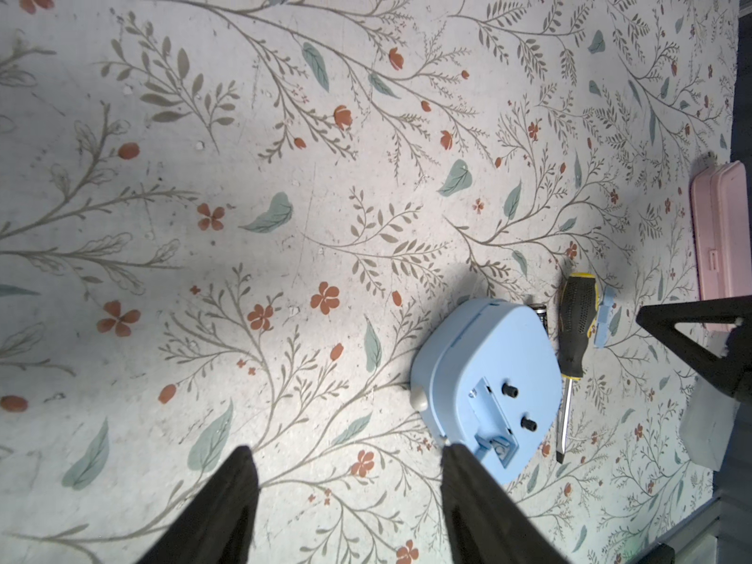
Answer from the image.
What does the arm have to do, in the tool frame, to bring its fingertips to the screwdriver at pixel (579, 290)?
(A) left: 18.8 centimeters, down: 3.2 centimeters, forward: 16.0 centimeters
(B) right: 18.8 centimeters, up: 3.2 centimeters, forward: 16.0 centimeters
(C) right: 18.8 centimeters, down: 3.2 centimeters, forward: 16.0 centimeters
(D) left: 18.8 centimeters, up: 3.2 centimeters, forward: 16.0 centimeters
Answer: C
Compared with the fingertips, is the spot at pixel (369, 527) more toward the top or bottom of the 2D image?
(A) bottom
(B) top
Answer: A
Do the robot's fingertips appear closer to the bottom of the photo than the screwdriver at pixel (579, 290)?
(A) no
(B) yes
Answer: B
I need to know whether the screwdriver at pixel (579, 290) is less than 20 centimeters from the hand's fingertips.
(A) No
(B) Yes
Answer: A
